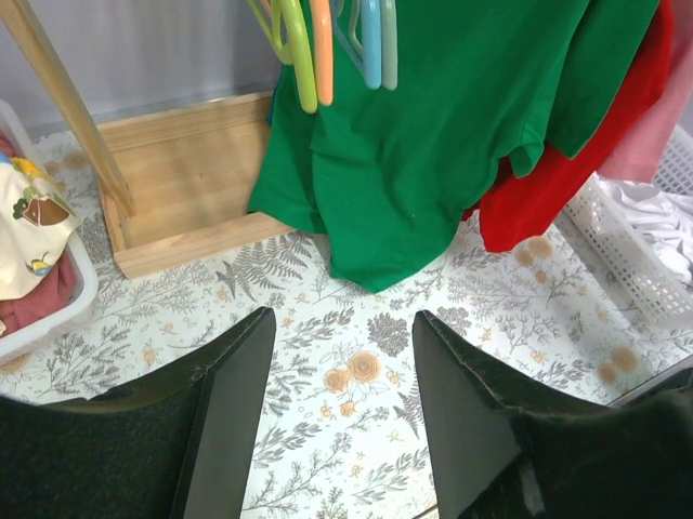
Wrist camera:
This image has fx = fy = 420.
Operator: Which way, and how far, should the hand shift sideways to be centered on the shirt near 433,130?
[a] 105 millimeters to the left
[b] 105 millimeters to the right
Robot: b
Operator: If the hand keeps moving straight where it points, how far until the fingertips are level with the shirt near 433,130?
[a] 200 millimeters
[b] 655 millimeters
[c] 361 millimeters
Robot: c
